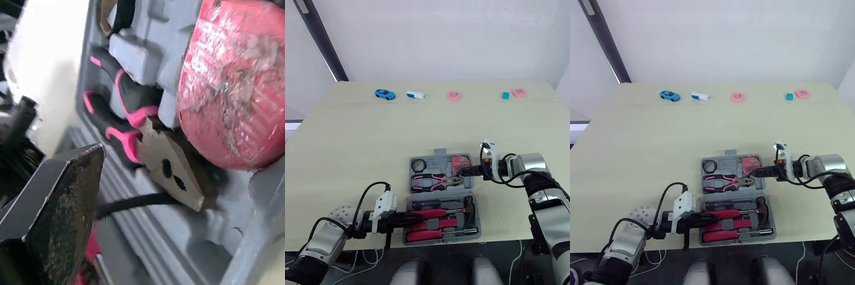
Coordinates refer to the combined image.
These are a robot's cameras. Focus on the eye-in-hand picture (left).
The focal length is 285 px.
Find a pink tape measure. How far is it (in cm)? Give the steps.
Pixel: (248, 85)
Edges: (221, 166), (273, 2)
Apparent size = sqrt((273 - 221)**2 + (166 - 2)**2) = 172 px
Actual size ~ 5.5 cm
Depth = focal length * actual size / apparent size = 285 * 5.5 / 172 = 9.1 cm
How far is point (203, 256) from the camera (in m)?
0.123
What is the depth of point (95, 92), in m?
0.212
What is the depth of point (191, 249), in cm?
12.7
